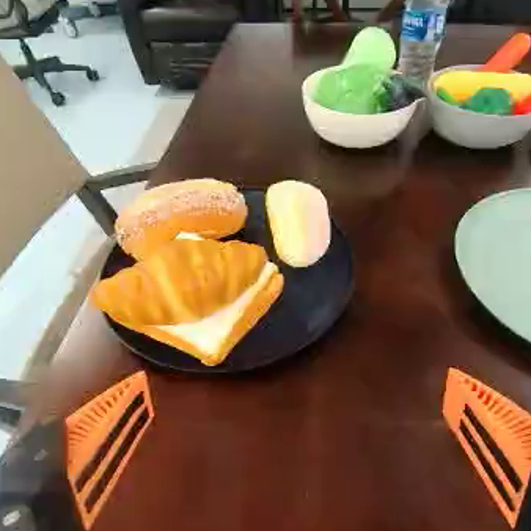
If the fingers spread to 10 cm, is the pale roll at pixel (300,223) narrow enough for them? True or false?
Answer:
true
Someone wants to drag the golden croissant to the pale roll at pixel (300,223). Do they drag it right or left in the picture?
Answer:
right
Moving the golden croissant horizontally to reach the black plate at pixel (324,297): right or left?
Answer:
right
